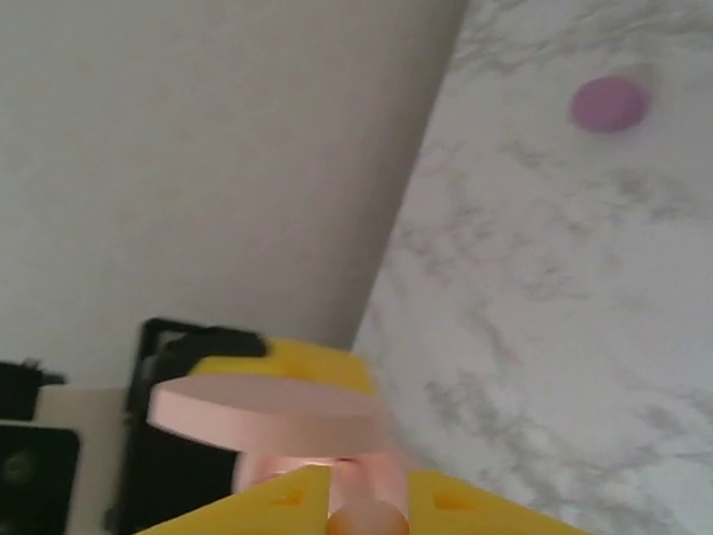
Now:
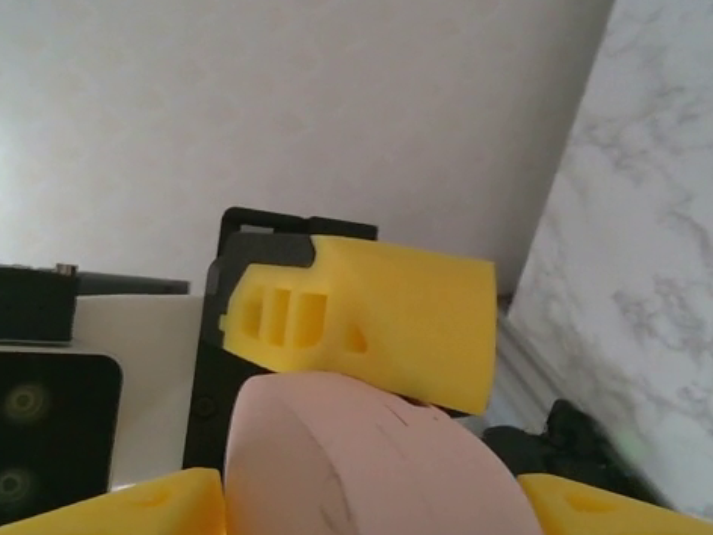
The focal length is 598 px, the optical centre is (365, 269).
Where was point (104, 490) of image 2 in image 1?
moved
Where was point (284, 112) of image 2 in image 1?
[119, 202]
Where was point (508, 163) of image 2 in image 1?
[336, 260]
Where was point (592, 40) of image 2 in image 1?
[409, 157]
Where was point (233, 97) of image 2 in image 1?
[65, 184]
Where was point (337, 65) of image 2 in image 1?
[176, 162]
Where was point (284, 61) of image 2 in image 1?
[122, 153]
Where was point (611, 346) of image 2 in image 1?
[423, 433]
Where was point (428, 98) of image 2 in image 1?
[263, 198]
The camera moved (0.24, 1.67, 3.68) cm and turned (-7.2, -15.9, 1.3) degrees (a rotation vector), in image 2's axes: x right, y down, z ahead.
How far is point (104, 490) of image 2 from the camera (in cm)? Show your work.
Match in image 1: it moved, so can't triangulate
Depth ~ 13.6 cm
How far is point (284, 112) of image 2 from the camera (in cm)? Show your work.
Match in image 1: (119, 202)
Lens distortion: small
Corrected for the turn = (119, 202) rotated by (7.2, 15.9, -1.3) degrees = (292, 135)
Shift in y = 135 - 112 = 23 px
Pixels from centre = 135 - 269 = -134 px
Depth = (focal length * move down - pixels from centre * move ahead) / shift = (598 * 1.67 - (-134) * 3.68) / 23 = (998.66 - (-493.12)) / 23 = 1491.78 / 23 = 64.9 cm
